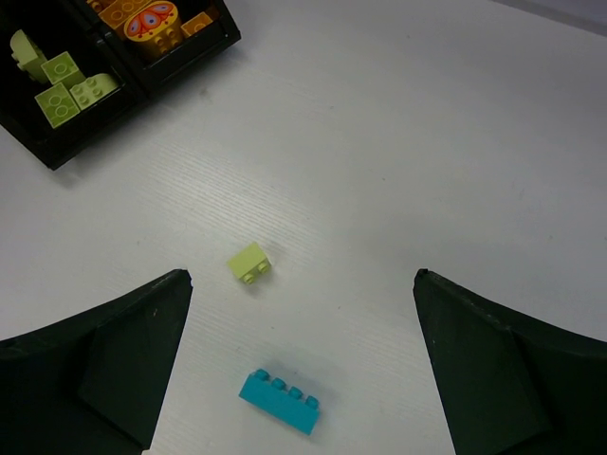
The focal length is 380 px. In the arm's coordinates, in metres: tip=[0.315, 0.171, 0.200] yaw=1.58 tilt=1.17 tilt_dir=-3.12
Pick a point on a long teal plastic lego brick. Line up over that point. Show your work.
Long teal plastic lego brick: at (283, 402)
Spot straight below the gripper: (308, 316)
Offset right in the picture ≈ -0.020 m
Offset up in the picture ≈ -0.068 m
Picture right, in the arm's axes = (cos(yaw), sin(yaw)) = (cos(1.58), sin(1.58)) = (-0.009, 1.000)
Picture up, in the arm's axes = (-sin(yaw), cos(yaw)) = (-1.000, -0.009)
Move = offset right * picture right + offset up * picture up = -0.020 * (-0.009, 1.000) + (-0.068) * (-1.000, -0.009) = (0.068, -0.019) m
Target = tip + move = (0.315, 0.171) + (0.068, -0.019) = (0.383, 0.152) m
Distance to move = sqrt(0.068^2 + (-0.019)^2) = 0.071 m
Already lined up (within 0.02 m)? 0.071 >= 0.02, so no
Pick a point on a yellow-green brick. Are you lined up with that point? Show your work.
Yellow-green brick: at (249, 264)
Spot straight below the gripper: (308, 316)
Offset right in the picture ≈ -0.050 m
Offset up in the picture ≈ 0.041 m
Picture right, in the arm's axes = (cos(yaw), sin(yaw)) = (cos(1.58), sin(1.58)) = (-0.009, 1.000)
Picture up, in the arm's axes = (-sin(yaw), cos(yaw)) = (-1.000, -0.009)
Move = offset right * picture right + offset up * picture up = -0.050 * (-0.009, 1.000) + 0.041 * (-1.000, -0.009) = (-0.041, -0.050) m
Target = tip + move = (0.315, 0.171) + (-0.041, -0.050) = (0.274, 0.121) m
Distance to move = sqrt((-0.041)^2 + (-0.050)^2) = 0.065 m
Lined up (within 0.02 m)? 0.065 >= 0.02, so no
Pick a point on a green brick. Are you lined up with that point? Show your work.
Green brick: at (55, 101)
Spot straight below the gripper: (308, 316)
Offset right in the picture ≈ -0.262 m
Offset up in the picture ≈ 0.214 m
Picture right, in the arm's axes = (cos(yaw), sin(yaw)) = (cos(1.58), sin(1.58)) = (-0.009, 1.000)
Picture up, in the arm's axes = (-sin(yaw), cos(yaw)) = (-1.000, -0.009)
Move = offset right * picture right + offset up * picture up = -0.262 * (-0.009, 1.000) + 0.214 * (-1.000, -0.009) = (-0.212, -0.264) m
Target = tip + move = (0.315, 0.171) + (-0.212, -0.264) = (0.103, -0.093) m
Distance to move = sqrt((-0.212)^2 + (-0.264)^2) = 0.339 m
Lined up (within 0.02 m)? 0.339 >= 0.02, so no
